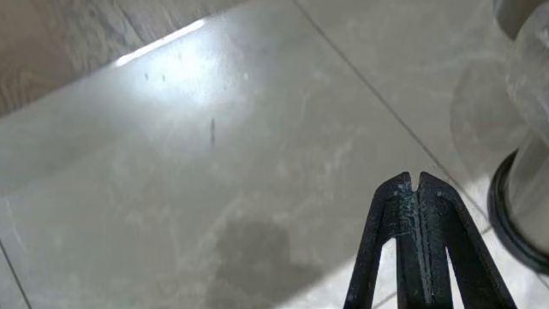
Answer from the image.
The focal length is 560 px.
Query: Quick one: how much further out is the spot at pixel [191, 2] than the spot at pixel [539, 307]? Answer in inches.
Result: 16.1 in.
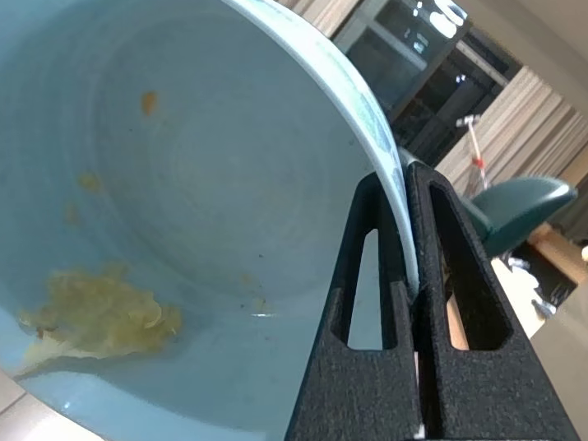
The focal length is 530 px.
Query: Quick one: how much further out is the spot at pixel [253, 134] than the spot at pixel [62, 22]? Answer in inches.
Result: 1.1 in.
